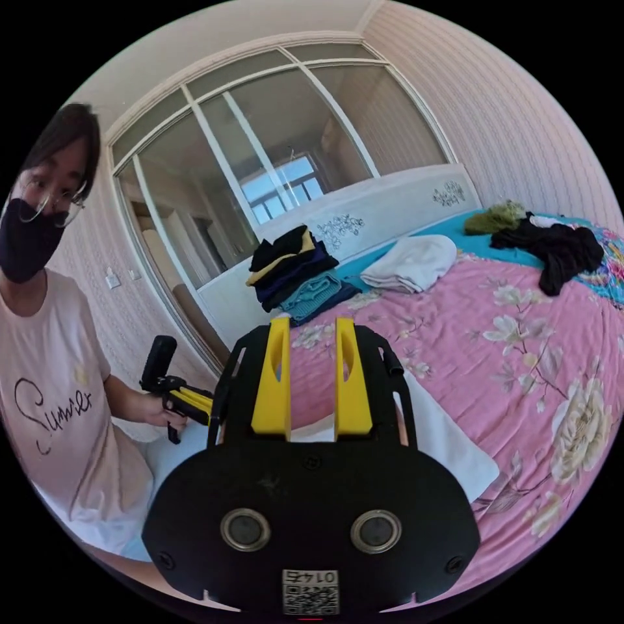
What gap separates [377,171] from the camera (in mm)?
1105

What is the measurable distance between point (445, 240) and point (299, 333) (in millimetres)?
698

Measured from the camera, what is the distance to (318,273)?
727 millimetres

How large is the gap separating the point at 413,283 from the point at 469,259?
349 mm

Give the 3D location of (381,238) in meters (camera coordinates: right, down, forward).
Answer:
(0.481, -0.575, 1.181)

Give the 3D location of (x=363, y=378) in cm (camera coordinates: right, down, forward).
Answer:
(2.2, 2.6, 7.6)

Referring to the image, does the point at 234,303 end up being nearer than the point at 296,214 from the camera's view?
No

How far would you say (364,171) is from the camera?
117.4cm

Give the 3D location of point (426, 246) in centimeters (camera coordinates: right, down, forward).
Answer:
(44.9, -28.9, 61.3)

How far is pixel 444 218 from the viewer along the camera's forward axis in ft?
3.70

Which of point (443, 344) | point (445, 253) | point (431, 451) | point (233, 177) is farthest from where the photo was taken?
point (233, 177)

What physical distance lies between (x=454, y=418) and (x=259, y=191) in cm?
158.1

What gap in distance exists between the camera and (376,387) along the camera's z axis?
0.236 feet

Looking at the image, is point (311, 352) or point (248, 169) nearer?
point (311, 352)

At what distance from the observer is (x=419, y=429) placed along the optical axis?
23.3cm

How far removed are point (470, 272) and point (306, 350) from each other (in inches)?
25.83

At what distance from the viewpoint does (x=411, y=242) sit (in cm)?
71.0

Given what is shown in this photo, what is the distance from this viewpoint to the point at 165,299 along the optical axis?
1391 millimetres

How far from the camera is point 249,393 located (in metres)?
0.07

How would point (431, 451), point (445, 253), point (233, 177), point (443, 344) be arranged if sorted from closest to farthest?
point (431, 451) → point (443, 344) → point (445, 253) → point (233, 177)

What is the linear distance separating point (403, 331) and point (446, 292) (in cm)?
22.3

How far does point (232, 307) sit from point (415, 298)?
4.609 ft

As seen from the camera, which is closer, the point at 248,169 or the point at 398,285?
the point at 398,285
